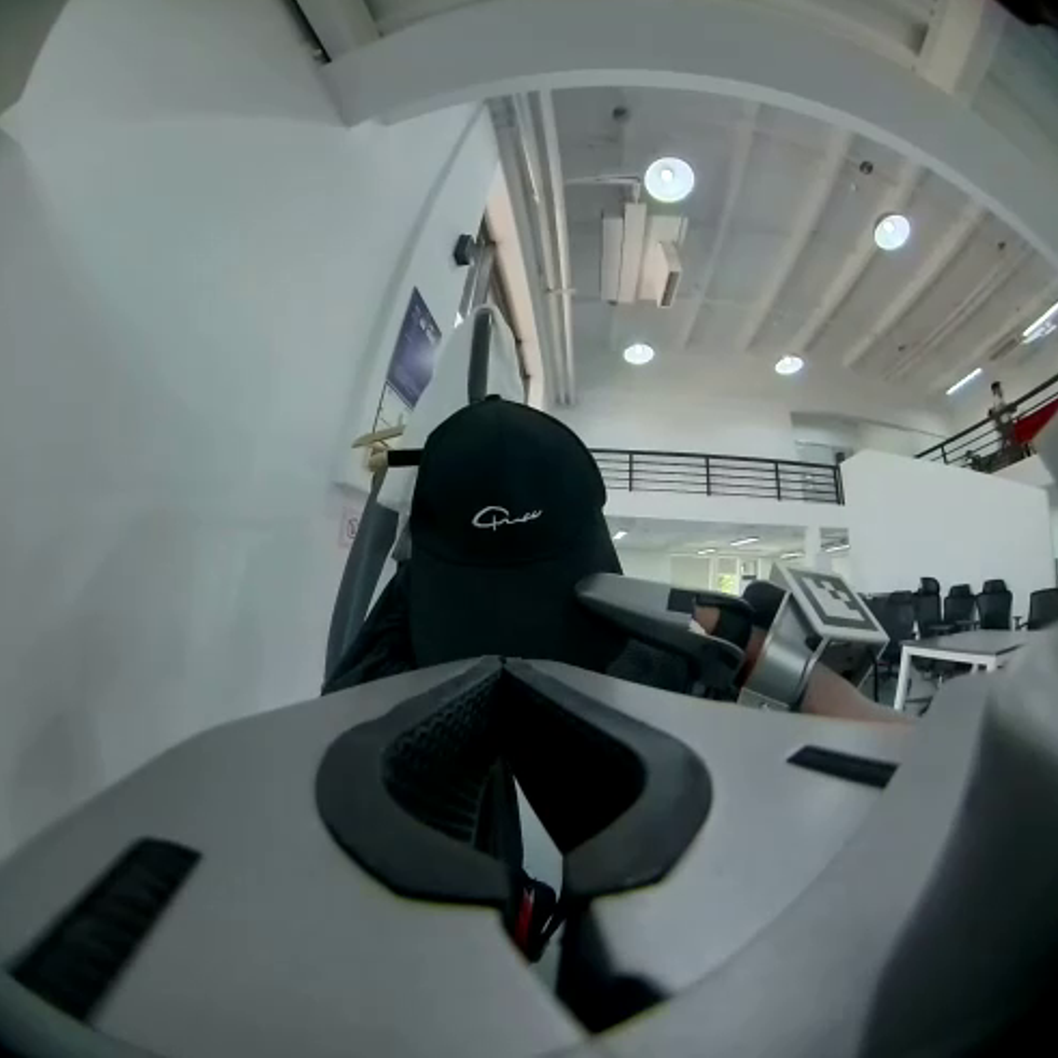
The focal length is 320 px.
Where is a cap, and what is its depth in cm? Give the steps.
Position in the image: (509, 496)
Opposite edges: (410, 533), (608, 533)
Span in pixels = 608 - 410 = 198 px
Real span ≈ 15.5 cm
Distance = focal length * real span / span in pixels = 320 * 15.5 / 198 = 25.1 cm
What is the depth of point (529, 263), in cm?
332.8
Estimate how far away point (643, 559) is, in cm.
661.6
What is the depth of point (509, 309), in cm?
401.7
